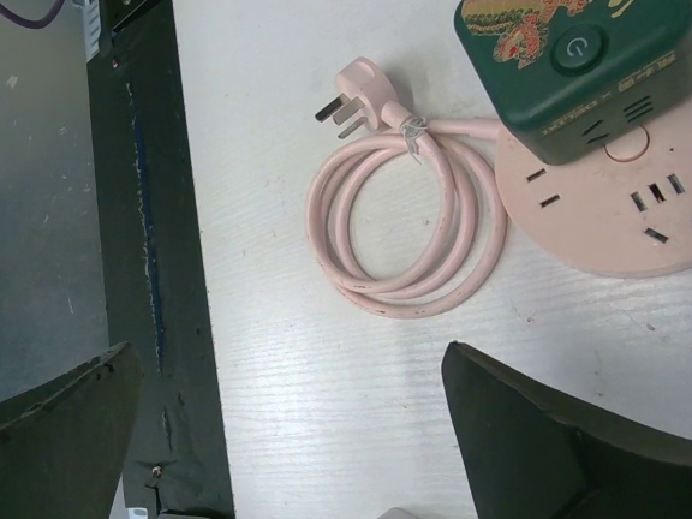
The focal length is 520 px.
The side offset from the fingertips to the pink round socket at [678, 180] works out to 5.5 inches right.
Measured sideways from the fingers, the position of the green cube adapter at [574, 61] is 3.3 inches right.
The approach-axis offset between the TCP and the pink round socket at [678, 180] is 2.7 inches.
